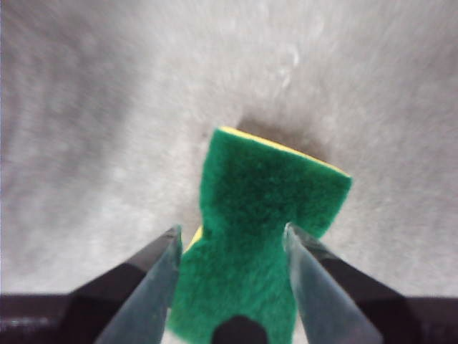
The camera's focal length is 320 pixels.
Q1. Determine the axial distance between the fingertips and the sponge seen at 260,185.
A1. 1.9 cm

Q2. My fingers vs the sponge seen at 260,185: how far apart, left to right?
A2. Right by 1.2 cm

